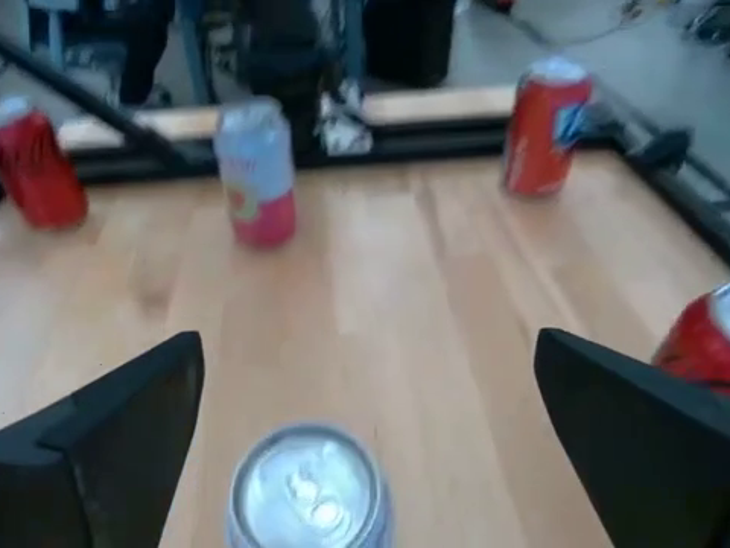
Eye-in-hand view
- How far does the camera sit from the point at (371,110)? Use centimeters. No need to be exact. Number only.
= 65
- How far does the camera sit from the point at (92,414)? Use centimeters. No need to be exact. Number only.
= 7
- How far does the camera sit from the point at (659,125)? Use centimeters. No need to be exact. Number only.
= 243
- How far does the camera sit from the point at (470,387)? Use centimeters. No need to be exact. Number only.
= 35
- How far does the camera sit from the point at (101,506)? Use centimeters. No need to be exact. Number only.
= 6
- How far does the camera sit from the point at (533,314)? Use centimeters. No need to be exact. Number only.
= 40
